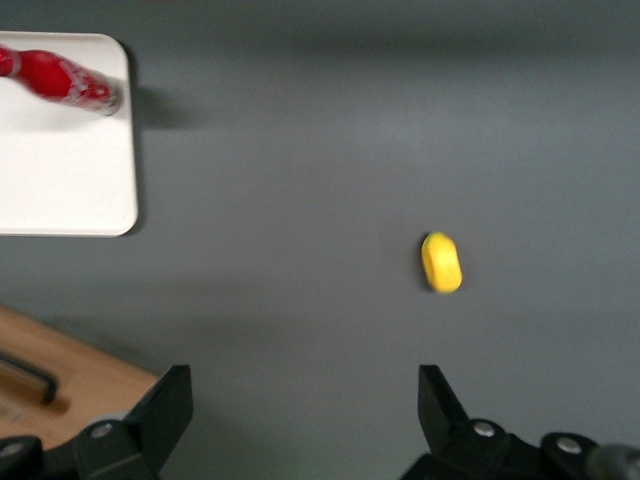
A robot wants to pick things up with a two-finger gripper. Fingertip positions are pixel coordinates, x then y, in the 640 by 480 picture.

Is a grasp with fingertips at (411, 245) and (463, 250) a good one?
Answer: Yes

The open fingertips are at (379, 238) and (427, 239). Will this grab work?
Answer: No

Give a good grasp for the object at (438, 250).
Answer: [[416, 266], [459, 255]]

